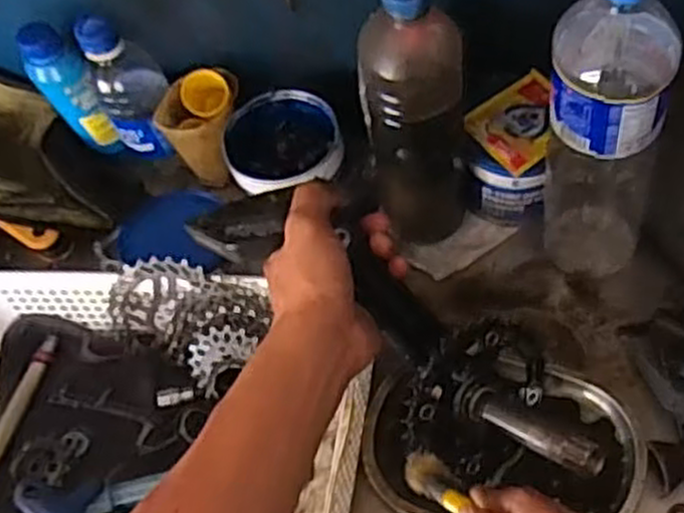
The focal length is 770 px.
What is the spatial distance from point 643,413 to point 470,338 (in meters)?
0.176

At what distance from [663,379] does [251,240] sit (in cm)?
35.0

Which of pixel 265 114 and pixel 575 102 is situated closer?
pixel 575 102

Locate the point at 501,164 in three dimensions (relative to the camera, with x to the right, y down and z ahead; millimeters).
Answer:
(139, -80, 659)

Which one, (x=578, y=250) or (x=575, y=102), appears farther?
(x=578, y=250)

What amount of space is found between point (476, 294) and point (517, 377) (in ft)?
0.405

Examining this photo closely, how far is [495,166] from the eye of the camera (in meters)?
0.671

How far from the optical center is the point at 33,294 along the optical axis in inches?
28.56

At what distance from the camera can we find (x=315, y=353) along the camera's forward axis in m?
0.450

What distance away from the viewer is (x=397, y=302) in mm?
551

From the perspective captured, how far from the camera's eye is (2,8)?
777 millimetres

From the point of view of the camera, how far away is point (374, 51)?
0.573 m

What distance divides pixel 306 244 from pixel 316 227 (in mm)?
15

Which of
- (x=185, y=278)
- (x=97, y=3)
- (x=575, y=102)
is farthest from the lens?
(x=97, y=3)

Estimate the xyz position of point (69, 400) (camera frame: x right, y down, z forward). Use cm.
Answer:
(-21.2, 11.9, 68.9)

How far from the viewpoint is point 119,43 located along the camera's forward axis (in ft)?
2.380

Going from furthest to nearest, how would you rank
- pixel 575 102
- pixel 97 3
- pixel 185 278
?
pixel 97 3 > pixel 185 278 > pixel 575 102

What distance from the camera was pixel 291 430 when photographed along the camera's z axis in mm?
421

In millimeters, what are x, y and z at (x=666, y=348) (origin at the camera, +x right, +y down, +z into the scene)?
(273, 77, 608)

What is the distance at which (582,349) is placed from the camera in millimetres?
650

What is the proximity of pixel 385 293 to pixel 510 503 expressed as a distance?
0.556 ft

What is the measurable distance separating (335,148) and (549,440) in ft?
1.096
